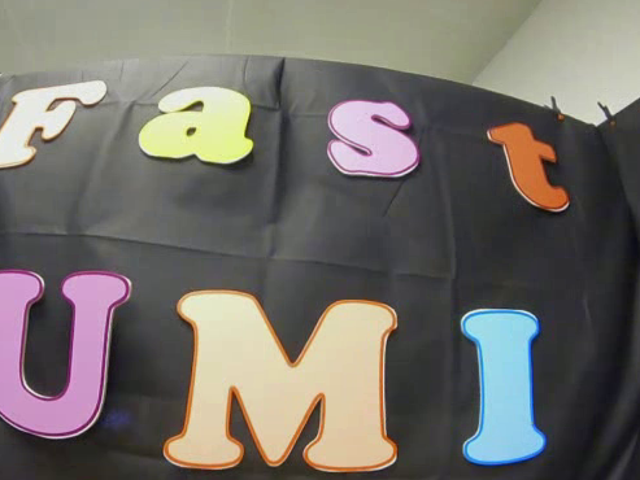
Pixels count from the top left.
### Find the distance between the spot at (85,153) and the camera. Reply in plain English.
Roughly 30.3 inches.

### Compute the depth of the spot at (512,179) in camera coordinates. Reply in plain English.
Its depth is about 35.8 inches.

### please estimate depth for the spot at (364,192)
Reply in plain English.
The camera is 33.1 inches from the spot at (364,192).

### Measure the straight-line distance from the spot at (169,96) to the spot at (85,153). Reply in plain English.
That's roughly 10.4 inches.

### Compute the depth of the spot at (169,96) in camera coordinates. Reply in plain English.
About 35.6 inches from the camera.

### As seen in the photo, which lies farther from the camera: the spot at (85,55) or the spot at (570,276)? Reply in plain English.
the spot at (85,55)

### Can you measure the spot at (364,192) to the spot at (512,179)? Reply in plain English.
Roughly 14.9 inches.

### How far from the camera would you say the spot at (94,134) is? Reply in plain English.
31.7 inches or so.

